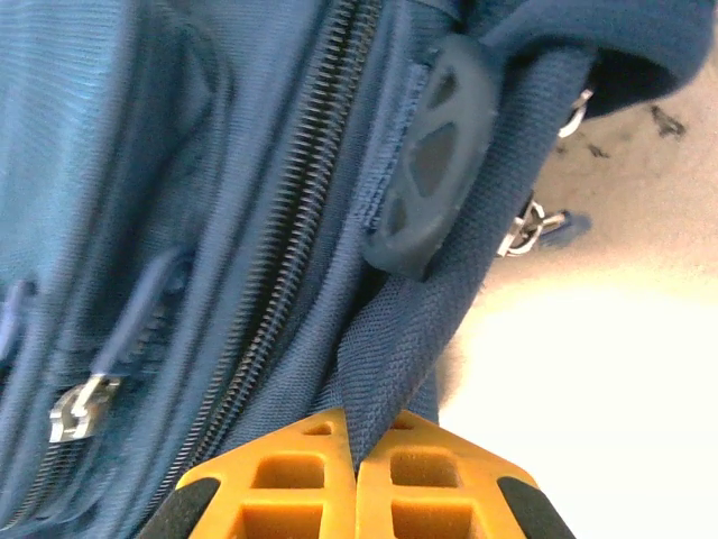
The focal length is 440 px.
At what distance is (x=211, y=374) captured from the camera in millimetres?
104

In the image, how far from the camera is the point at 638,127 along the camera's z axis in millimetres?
114

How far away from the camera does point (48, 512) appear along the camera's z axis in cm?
12.3

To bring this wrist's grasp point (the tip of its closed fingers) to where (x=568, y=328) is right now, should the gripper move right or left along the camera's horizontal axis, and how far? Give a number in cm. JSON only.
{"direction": "right", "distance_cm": 6.1}

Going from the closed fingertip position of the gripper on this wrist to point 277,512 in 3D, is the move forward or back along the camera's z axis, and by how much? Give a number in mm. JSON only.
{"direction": "back", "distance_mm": 34}

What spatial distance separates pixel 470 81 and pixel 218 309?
0.07 m

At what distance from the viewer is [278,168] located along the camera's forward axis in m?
0.09

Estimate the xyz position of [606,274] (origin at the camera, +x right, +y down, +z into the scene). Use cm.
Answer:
(6.9, 0.2, 12.2)

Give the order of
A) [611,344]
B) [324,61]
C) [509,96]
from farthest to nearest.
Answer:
[611,344] → [324,61] → [509,96]

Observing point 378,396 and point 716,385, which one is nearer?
point 378,396

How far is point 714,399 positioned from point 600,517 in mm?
47

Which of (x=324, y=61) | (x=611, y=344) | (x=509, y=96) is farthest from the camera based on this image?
(x=611, y=344)

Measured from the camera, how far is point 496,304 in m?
0.14

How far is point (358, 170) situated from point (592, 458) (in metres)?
0.11

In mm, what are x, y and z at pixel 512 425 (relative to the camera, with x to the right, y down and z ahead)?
(50, 51, 141)

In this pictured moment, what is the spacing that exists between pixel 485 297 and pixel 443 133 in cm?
9.0

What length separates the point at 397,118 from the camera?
0.08 meters

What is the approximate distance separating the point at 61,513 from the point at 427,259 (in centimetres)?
13.2

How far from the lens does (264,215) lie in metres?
0.10

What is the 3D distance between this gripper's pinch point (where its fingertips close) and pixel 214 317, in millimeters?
42

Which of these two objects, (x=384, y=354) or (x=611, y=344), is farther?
(x=611, y=344)

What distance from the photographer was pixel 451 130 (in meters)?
0.06

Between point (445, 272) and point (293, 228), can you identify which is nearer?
point (445, 272)

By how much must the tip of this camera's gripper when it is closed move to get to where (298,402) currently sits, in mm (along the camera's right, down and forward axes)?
(-14, -3, 6)

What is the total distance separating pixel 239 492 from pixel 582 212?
0.368ft

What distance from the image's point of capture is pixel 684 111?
10.8 centimetres

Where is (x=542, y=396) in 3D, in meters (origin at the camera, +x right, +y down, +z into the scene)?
(0.057, 0.040, 0.135)
